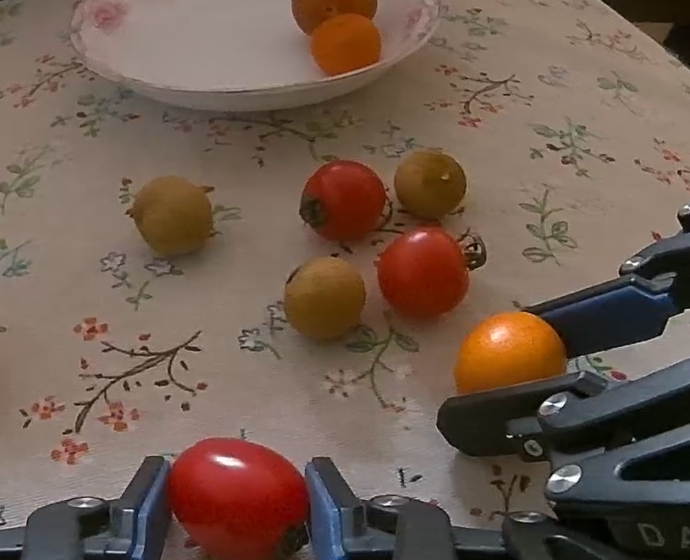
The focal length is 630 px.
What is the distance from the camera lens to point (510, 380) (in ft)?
0.54

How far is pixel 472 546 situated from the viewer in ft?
0.32

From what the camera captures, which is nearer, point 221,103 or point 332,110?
point 221,103

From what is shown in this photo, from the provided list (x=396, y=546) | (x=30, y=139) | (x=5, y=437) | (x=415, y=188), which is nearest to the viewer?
(x=396, y=546)

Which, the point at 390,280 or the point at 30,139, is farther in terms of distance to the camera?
the point at 30,139

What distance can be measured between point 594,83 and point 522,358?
0.697ft

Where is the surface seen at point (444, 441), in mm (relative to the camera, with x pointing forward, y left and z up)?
(180, -30, -46)

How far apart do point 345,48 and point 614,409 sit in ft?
0.69

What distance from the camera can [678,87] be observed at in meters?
0.32

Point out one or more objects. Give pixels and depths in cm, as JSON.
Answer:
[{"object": "red tomato", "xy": [238, 500], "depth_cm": 12.8}, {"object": "white plate", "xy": [160, 46], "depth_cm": 30.2}, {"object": "small orange fruit", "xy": [509, 352], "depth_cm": 16.7}]

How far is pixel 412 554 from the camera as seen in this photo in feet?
0.29

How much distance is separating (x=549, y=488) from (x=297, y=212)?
156 mm

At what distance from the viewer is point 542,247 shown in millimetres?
233

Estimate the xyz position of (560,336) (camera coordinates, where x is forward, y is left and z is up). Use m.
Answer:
(0.181, -0.065, -0.016)

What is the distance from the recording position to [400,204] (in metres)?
0.23

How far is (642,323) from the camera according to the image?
16.0 centimetres

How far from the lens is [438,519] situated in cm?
10.3

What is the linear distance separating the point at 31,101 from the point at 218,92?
0.404 feet
